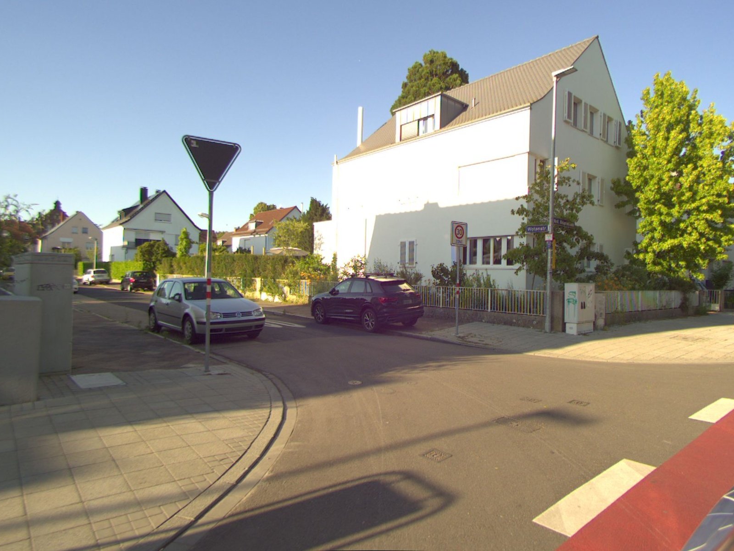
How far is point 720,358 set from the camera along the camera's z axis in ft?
31.7

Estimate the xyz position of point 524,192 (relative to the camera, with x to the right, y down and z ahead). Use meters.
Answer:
(5.79, -2.92, 16.66)

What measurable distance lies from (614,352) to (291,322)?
366 inches

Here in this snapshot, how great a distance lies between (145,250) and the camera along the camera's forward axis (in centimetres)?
4339

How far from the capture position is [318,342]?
10.5m

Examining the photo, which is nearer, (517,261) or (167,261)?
(517,261)

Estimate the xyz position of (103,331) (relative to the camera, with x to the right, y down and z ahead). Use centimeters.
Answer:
(-651, 133, 1135)

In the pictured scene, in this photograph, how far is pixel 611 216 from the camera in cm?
2108

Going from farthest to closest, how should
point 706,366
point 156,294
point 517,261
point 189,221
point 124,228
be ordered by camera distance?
1. point 189,221
2. point 124,228
3. point 517,261
4. point 156,294
5. point 706,366

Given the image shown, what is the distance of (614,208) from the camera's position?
840 inches

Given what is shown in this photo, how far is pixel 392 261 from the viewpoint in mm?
22155

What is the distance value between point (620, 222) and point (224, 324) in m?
19.6

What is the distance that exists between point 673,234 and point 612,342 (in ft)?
40.8

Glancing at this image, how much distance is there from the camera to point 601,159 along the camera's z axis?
20.2 m

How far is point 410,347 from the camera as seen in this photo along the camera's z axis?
10.2 m

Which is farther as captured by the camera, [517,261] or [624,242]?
[624,242]

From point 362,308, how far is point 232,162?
7447mm

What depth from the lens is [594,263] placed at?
67.0ft

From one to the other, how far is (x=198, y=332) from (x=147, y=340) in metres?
1.15

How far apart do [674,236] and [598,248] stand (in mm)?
3328

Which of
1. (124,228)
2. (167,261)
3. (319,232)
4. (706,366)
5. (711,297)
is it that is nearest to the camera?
(706,366)

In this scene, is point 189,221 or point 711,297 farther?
point 189,221

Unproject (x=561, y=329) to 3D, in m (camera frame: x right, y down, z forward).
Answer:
(5.48, 1.47, 12.80)
